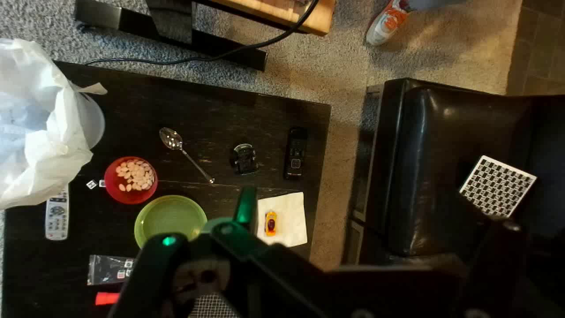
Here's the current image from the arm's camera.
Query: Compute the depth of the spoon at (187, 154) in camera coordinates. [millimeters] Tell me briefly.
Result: The range from the camera to the spoon at (187, 154) is 865mm.
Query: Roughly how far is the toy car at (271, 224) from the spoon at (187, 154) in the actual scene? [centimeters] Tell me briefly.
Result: A string stretched from the toy car at (271, 224) to the spoon at (187, 154) would measure 30.8cm.
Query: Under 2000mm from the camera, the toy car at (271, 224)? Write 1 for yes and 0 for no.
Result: 1
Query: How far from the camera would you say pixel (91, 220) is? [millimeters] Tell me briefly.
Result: From where the picture was taken, pixel (91, 220) is about 829mm away.
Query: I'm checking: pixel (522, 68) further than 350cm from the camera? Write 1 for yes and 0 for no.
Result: 0
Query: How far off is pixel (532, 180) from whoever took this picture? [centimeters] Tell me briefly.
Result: Pixel (532, 180) lies at roughly 102.2cm from the camera.
